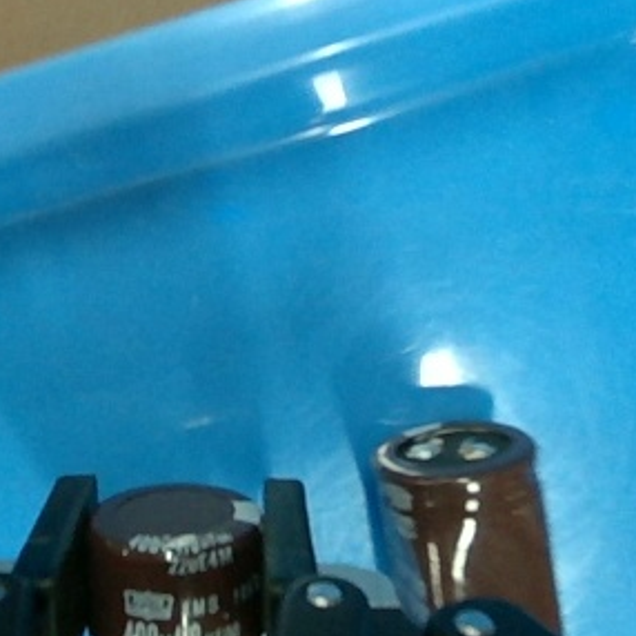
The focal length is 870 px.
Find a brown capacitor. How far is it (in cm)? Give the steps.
Location: (463, 517)
Opposite edges: (390, 544), (542, 521)
Apparent span = sqrt((542 - 390)^2 + (544 - 521)^2) = 154 px
Actual span ≈ 2.7 cm
Depth = focal length * actual span / apparent span = 870 * 2.7 / 154 = 15.3 cm
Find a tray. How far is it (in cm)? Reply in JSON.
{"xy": [572, 172], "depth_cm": 17.0}
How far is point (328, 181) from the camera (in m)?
0.171
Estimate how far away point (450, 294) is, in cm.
17.2
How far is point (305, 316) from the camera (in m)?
0.173
